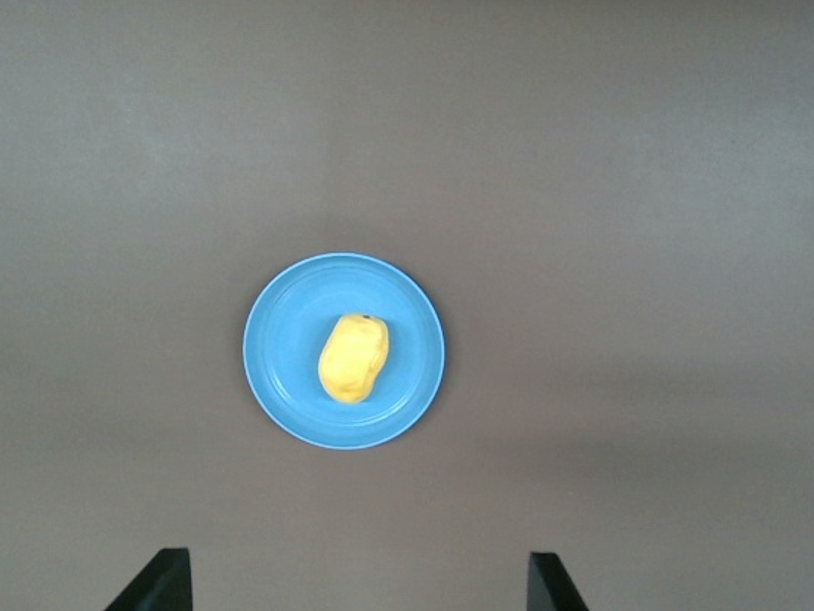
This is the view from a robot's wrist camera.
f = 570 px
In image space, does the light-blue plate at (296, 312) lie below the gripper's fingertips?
No.
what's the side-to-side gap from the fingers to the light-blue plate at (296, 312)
Best guess: 9.2 cm to the left.
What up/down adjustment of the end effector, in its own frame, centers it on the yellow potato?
1.9 cm up relative to the gripper axis.
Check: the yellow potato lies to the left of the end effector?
Yes
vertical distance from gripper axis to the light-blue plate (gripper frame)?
5.5 cm up in the tool frame.
